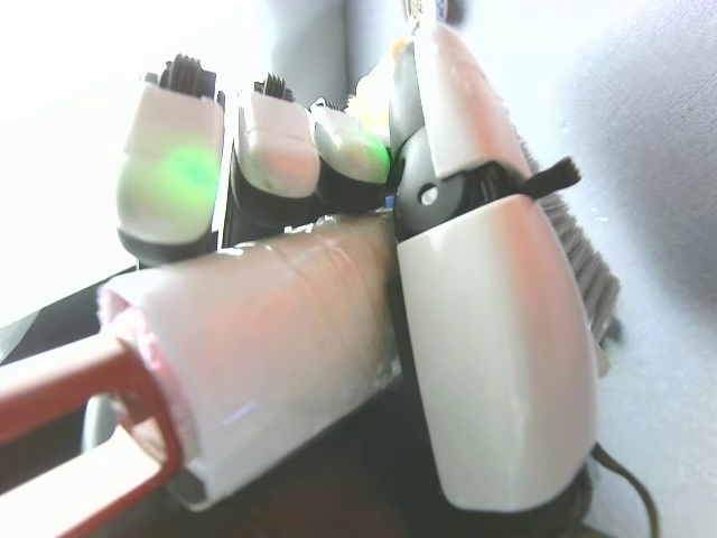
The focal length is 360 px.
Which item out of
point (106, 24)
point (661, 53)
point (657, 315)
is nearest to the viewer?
point (661, 53)

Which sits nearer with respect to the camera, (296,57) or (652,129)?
(652,129)

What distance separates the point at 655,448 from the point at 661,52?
268 mm

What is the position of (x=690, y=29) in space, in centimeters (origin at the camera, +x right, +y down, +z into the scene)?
(12.3, -9.7, 12.2)

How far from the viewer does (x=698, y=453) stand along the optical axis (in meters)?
0.219

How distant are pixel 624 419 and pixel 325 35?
48.2 cm

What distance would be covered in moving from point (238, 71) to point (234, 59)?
12mm

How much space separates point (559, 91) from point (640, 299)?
0.130 m

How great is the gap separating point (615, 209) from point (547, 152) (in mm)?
53

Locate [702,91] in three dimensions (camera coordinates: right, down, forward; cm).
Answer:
(13.3, -7.6, 12.8)

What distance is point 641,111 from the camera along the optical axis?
15.3 cm

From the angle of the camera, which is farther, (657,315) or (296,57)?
(296,57)

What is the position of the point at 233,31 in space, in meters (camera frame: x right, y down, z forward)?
(-0.126, -0.255, 0.342)

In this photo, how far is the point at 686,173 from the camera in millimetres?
149

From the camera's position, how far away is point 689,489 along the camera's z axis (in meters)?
0.242

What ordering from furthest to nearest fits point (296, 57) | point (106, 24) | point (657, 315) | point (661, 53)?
point (296, 57) → point (106, 24) → point (657, 315) → point (661, 53)

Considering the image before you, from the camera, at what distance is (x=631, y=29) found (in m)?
0.140

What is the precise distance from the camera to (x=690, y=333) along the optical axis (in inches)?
7.30

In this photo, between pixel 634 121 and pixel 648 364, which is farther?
pixel 648 364

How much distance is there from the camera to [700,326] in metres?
0.178

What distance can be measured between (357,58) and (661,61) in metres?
0.349

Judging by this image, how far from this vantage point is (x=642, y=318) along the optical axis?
0.211 meters

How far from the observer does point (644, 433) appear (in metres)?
0.259
